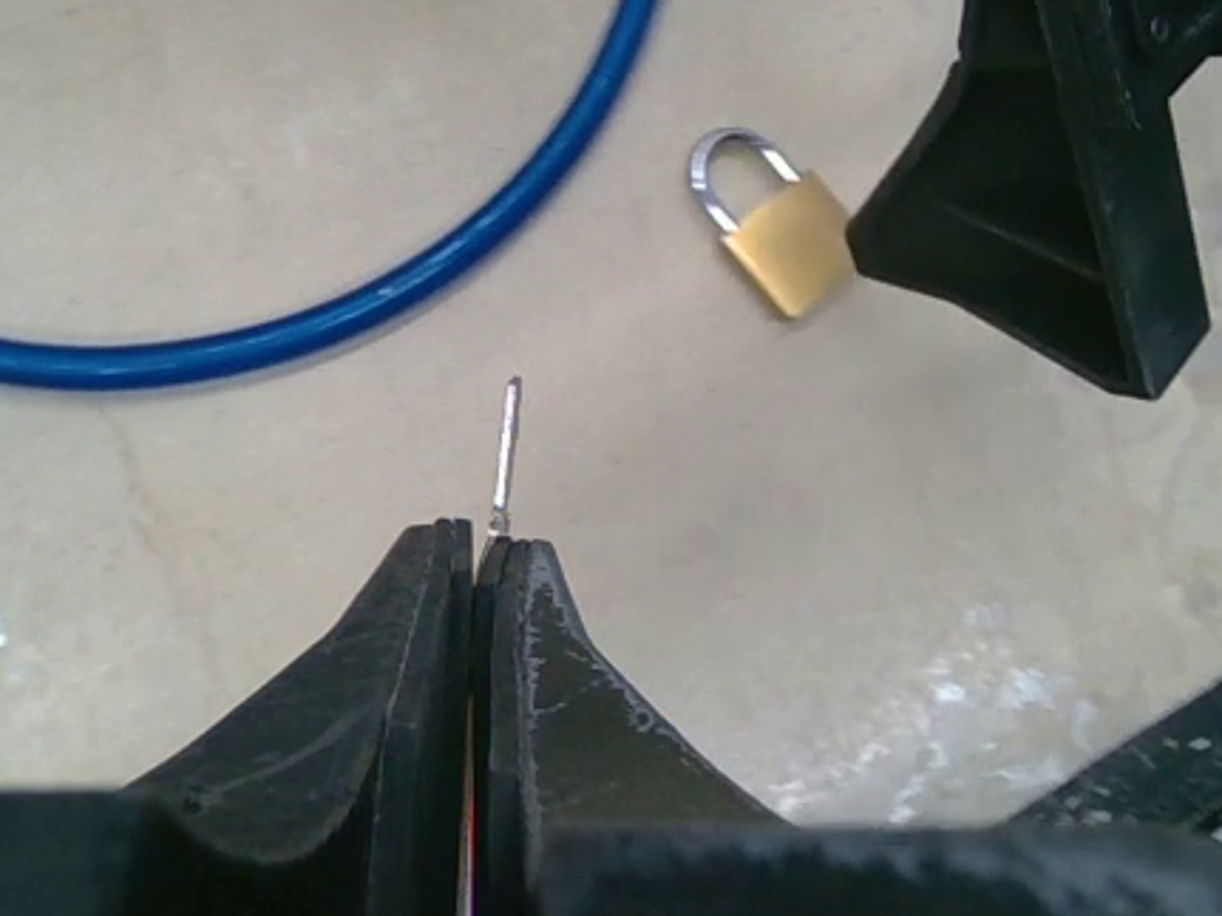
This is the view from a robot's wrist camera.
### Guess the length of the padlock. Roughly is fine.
The estimated length of the padlock is 61 mm.

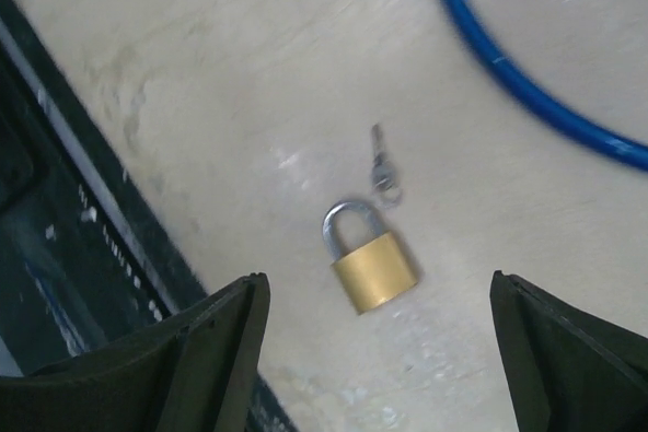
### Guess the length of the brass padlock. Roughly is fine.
The estimated length of the brass padlock is 58 mm.

